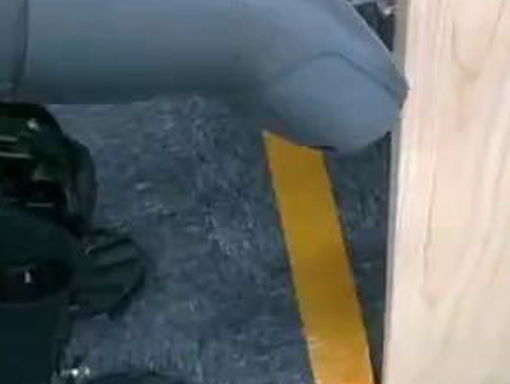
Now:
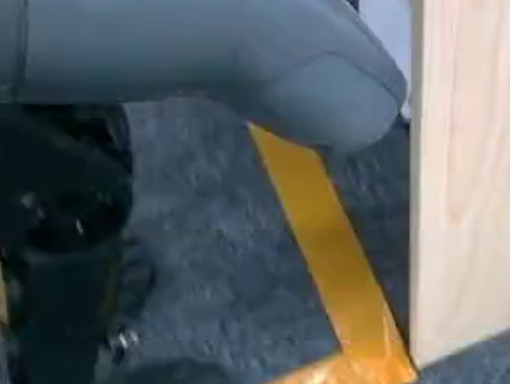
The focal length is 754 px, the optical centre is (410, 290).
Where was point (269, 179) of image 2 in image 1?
[275, 198]
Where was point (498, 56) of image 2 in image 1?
[484, 173]
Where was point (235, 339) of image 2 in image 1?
[210, 359]
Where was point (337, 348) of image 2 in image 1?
out of view
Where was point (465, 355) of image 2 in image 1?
out of view
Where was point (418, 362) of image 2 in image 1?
out of view
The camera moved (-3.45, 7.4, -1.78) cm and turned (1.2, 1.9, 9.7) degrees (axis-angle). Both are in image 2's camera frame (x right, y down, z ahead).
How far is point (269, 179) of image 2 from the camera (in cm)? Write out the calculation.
In image 1: (275, 198)
Lens distortion: small
Without the rotation = (275, 198) rotated by (-1.2, -1.9, -9.7) degrees = (237, 240)
Disparity in y = 240 − 179 = 61 px
Pixels from centre = 240 − 290 = -50 px
Depth = (focal length × move down − pixels from centre × move ahead) ÷ disparity = (754 × 7.4 − (-50) × (-1.78)) ÷ 61 = (5579.6 − 89) ÷ 61 = 5490.6 ÷ 61 = 90.0 cm
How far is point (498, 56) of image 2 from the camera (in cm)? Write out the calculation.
In image 1: (484, 173)
Lens distortion: small
Without the rotation = (484, 173) rotated by (-1.2, -1.9, -9.7) degrees = (439, 181)
Disparity in y = 181 − 56 = 125 px
Pixels from centre = 181 − 290 = -109 px
Depth = (focal length × move down − pixels from centre × move ahead) ÷ disparity = (754 × 7.4 − (-109) × (-1.78)) ÷ 125 = (5579.6 − 194.02) ÷ 125 = 5385.58 ÷ 125 = 43.1 cm
